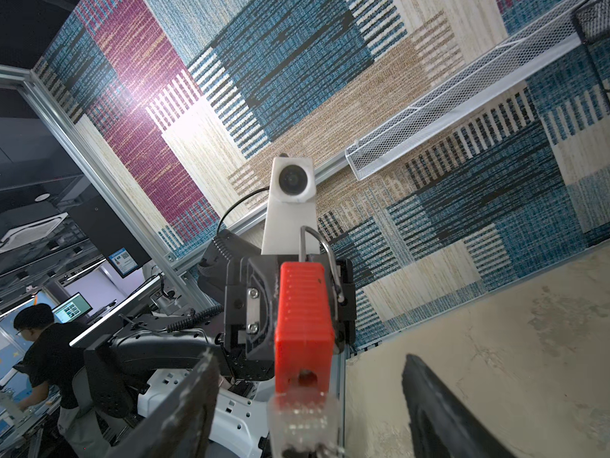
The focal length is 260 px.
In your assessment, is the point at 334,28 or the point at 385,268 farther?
the point at 385,268

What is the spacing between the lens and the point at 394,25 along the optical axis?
18.30 inches

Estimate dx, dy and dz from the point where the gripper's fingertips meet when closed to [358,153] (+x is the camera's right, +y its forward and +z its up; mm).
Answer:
(98, 380, 180)

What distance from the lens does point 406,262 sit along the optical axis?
24.03 inches

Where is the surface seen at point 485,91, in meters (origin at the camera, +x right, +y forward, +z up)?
(0.292, 0.408, 0.209)

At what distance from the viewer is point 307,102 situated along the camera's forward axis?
1.731ft

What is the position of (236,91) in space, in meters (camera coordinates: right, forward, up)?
(-0.143, 0.542, 0.271)

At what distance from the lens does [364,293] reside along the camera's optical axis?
65.6 centimetres

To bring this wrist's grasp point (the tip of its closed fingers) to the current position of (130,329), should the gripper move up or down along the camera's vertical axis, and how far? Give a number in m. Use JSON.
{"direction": "down", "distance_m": 0.086}

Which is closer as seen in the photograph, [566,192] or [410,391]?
[410,391]

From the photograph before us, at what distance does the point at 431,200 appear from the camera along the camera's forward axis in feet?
1.820

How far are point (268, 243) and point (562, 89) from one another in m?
0.610

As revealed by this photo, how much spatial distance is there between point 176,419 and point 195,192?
24.56 inches

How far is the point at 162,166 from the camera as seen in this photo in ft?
2.045

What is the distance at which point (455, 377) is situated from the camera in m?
0.439

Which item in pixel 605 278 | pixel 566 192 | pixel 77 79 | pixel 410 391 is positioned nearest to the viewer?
pixel 410 391

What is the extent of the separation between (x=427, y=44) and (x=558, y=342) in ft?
1.684

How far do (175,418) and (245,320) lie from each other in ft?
0.439

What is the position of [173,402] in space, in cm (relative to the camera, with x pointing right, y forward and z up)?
(-3.5, 7.1, -4.4)

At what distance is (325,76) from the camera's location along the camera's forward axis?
0.508m

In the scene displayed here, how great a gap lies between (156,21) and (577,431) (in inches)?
35.76

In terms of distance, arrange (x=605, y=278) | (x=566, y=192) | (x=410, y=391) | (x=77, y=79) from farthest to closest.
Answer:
1. (x=77, y=79)
2. (x=566, y=192)
3. (x=605, y=278)
4. (x=410, y=391)

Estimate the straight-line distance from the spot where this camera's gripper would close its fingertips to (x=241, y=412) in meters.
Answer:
0.354

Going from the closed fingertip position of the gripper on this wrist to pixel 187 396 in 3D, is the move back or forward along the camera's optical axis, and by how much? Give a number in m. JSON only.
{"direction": "back", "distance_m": 0.022}

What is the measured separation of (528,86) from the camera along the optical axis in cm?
46.3

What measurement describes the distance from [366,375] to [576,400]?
33.0 centimetres

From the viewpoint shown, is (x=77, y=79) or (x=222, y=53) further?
(x=77, y=79)
